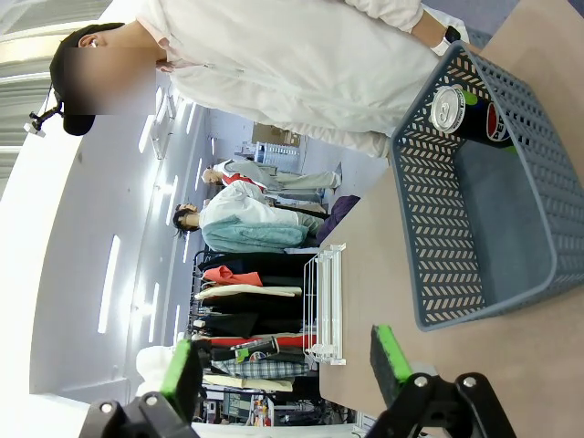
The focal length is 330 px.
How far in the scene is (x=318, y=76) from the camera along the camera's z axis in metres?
0.59

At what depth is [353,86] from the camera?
0.60m

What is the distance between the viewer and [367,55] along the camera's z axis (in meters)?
0.55

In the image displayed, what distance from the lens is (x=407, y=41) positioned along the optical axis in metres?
0.52

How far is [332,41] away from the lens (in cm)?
53.6

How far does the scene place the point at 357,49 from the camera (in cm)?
54.3

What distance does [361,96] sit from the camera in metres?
0.62
